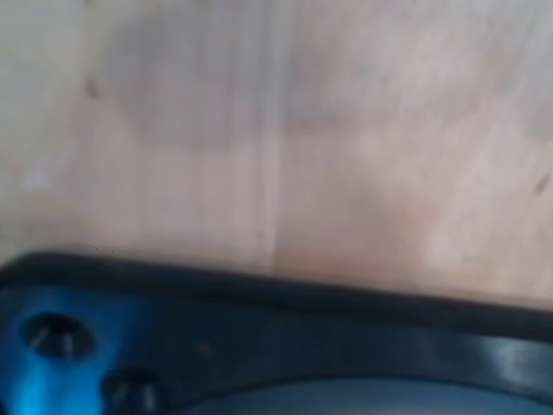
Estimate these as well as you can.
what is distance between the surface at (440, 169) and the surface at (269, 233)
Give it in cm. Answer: About 2.7 cm.
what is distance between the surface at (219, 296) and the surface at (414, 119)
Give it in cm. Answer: About 4.2 cm.
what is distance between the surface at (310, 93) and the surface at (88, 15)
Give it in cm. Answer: About 2.8 cm.
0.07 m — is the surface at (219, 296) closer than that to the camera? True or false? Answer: false
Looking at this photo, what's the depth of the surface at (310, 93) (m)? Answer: Maybe 0.110 m.
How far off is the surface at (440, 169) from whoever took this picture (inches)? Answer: About 4.6 in.
